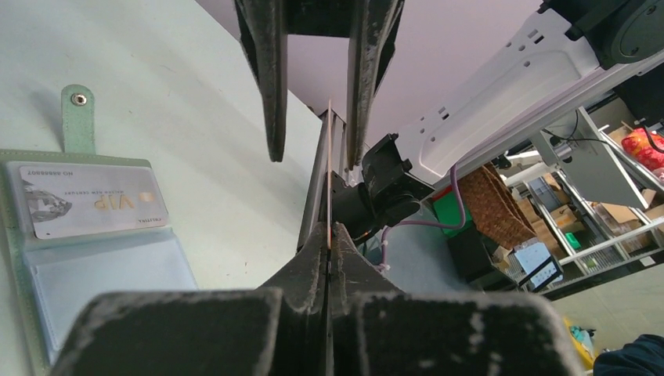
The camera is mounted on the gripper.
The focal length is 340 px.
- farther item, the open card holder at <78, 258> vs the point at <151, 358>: the open card holder at <78, 258>
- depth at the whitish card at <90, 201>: 0.24 meters
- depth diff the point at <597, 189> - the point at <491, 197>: 0.12 meters
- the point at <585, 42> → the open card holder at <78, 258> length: 0.42 meters
